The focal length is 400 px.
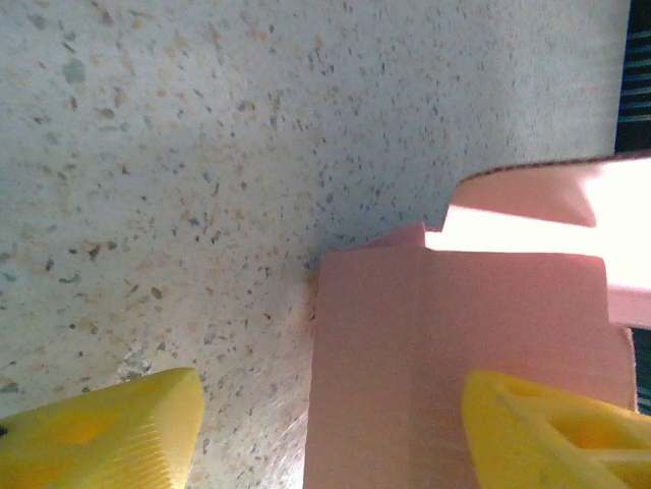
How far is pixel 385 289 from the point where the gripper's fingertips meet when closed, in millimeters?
32

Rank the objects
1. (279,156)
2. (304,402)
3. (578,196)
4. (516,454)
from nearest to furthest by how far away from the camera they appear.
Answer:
(516,454)
(578,196)
(279,156)
(304,402)

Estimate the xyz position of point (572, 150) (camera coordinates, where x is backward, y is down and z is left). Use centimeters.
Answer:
(-38.4, -9.2, -24.2)

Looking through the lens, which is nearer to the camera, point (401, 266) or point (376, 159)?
point (401, 266)

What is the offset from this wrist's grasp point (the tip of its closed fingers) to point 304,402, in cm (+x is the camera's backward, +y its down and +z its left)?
(-5.8, 2.6, 0.9)

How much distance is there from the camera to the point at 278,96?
12.4 centimetres

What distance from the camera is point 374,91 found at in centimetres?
15.7

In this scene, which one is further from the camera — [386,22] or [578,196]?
[386,22]

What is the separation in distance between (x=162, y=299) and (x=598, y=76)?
505mm

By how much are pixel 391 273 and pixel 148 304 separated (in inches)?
2.57

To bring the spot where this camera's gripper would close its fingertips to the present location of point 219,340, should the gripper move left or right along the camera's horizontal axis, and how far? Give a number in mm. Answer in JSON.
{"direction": "left", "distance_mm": 33}

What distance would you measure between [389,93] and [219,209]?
0.303 feet

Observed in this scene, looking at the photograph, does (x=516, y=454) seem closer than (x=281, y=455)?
Yes

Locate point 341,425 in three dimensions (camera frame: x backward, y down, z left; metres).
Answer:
(-0.114, 0.052, -0.005)

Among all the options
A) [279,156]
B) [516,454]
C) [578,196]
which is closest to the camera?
[516,454]

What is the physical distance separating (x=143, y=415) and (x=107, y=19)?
0.08 m

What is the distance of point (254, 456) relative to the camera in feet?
0.45

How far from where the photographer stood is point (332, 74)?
5.48 inches

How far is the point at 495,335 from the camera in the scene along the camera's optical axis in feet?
0.31

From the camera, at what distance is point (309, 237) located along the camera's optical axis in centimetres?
14.1

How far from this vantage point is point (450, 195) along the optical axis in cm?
21.3

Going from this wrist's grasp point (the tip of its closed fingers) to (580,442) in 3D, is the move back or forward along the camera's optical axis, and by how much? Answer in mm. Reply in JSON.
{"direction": "back", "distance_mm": 22}

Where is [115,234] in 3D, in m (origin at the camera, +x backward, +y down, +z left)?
(-0.095, -0.002, 0.051)

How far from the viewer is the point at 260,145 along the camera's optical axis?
4.79 inches

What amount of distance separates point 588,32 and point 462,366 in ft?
1.38

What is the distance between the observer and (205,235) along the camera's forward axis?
0.11 m

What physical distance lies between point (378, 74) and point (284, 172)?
0.06 metres
